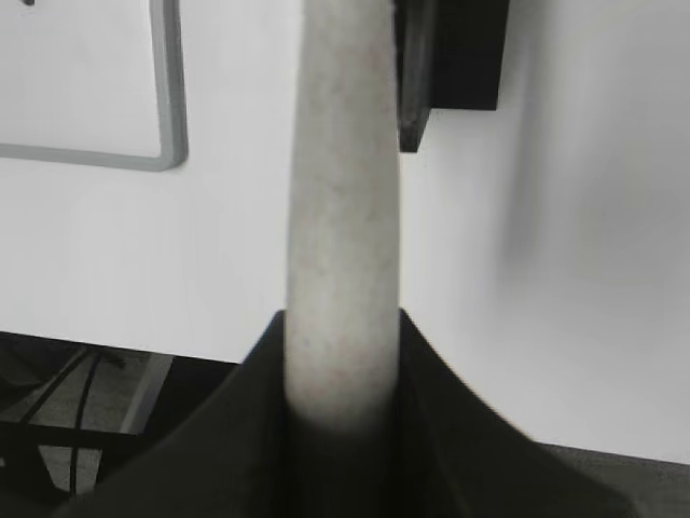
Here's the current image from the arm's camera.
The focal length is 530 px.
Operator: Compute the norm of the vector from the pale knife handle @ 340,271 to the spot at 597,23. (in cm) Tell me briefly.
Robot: My estimate is 20.6 centimetres.
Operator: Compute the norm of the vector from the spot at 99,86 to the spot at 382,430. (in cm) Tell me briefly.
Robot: My estimate is 25.9 centimetres.
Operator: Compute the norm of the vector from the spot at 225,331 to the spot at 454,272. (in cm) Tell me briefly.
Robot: My estimate is 14.5 centimetres.
